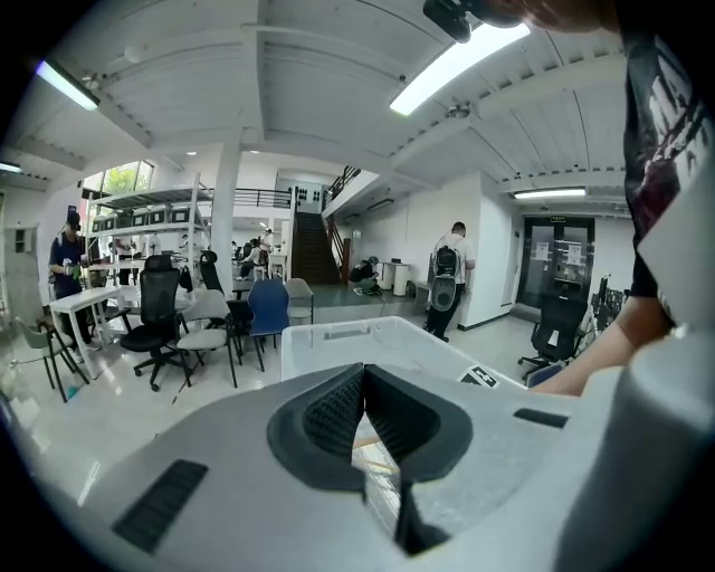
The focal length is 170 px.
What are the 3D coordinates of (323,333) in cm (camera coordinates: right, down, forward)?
(-11.4, 16.1, 52.3)

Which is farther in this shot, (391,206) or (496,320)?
(391,206)

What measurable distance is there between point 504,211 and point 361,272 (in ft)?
10.35

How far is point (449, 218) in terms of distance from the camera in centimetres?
279.2

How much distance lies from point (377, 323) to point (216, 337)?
1393mm

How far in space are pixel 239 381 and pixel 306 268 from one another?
3.78 m

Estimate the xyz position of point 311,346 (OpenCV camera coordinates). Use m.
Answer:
(-0.152, 0.202, 0.506)

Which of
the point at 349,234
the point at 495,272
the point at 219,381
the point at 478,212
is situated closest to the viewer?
the point at 219,381

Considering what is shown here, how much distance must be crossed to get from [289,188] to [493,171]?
7.62 m

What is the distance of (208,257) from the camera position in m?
1.49

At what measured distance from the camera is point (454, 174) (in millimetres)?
2545

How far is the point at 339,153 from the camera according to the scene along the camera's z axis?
2.12 m

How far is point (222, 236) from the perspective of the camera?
176.2cm

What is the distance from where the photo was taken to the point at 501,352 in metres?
1.94

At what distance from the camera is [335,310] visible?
2601 millimetres

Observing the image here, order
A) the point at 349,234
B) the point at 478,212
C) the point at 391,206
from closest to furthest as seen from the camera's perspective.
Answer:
the point at 478,212 → the point at 391,206 → the point at 349,234

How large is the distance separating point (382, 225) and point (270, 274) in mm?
3309

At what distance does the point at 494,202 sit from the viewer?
7.833 ft

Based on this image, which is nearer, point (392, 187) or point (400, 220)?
point (392, 187)

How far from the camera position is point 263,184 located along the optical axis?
19.324 feet

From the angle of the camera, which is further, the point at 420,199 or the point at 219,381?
the point at 420,199

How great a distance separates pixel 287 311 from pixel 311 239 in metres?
4.24

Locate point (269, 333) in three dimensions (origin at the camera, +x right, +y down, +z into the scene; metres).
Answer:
(-0.801, 0.450, 1.382)
